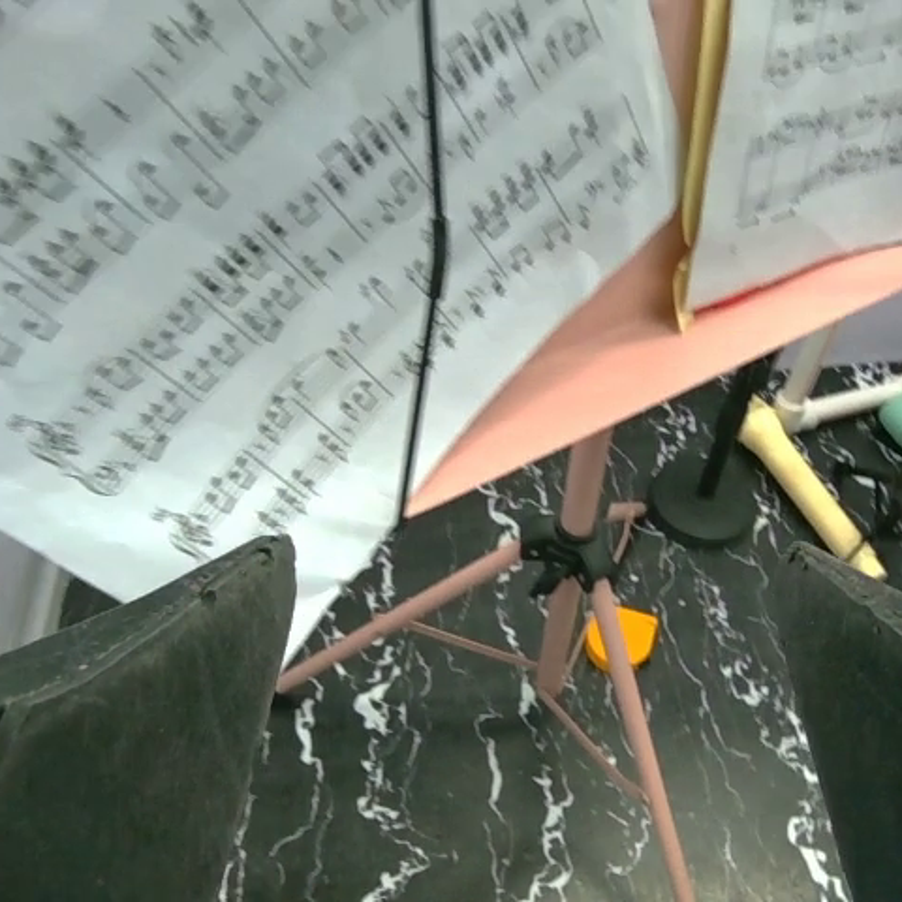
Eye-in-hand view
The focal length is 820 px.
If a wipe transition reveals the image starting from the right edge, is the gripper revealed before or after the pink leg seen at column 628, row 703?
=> after
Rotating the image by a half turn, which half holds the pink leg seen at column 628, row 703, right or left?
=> left
